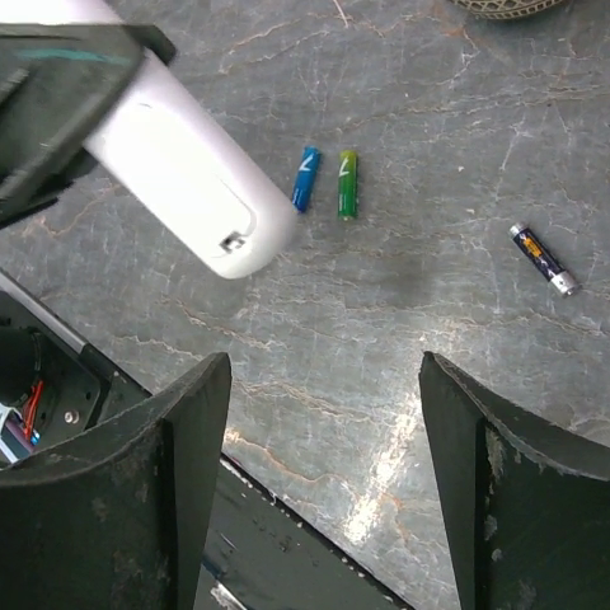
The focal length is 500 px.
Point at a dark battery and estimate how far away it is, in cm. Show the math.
Location: (524, 235)
Edge pixels: (512, 226), (573, 293)
Apparent span = sqrt((573 - 512)**2 + (293 - 226)**2) = 91 px
Actual span ~ 4.3 cm
Distance = focal length * actual span / apparent span = 500 * 4.3 / 91 = 23.6 cm
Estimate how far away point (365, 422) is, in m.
0.277
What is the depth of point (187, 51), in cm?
40.9
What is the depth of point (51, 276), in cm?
44.7
